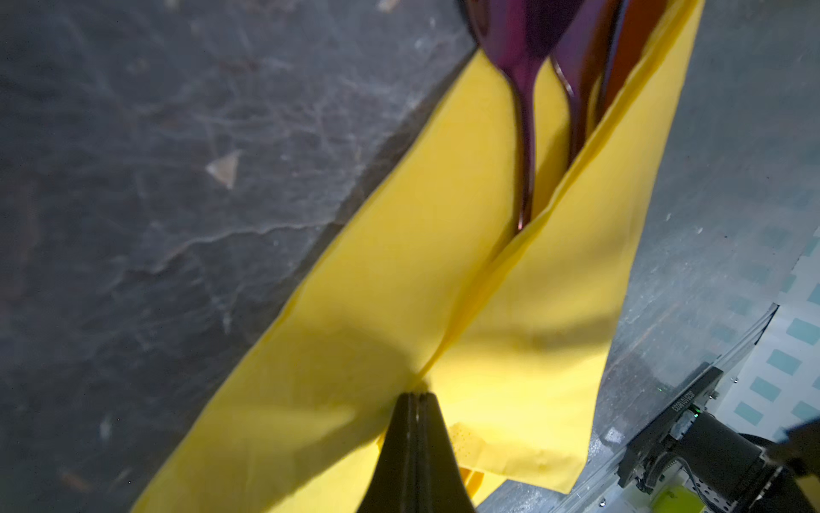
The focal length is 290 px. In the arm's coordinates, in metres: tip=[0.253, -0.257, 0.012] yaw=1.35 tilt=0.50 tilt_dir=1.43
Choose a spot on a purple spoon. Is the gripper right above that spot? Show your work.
Purple spoon: pixel (519, 29)
Going straight down, the gripper lands at: (407, 403)
Offset right in the image ~ 0.026 m
Offset up in the image ~ 0.100 m
Image right, in the arm's axes = (cos(yaw), sin(yaw)) = (cos(1.35), sin(1.35)) = (0.219, 0.976)
Image up, in the arm's axes = (-sin(yaw), cos(yaw)) = (-0.976, 0.219)
Move = offset right * image right + offset up * image up = 0.026 * (0.219, 0.976) + 0.100 * (-0.976, 0.219) = (-0.092, 0.047) m
New position = tip + move = (0.253, -0.257) + (-0.092, 0.047) = (0.161, -0.210) m
Distance to move = sqrt((-0.092)**2 + 0.047**2) = 0.103 m
Lined up (within 0.02 m)? 0.103 >= 0.02, so no
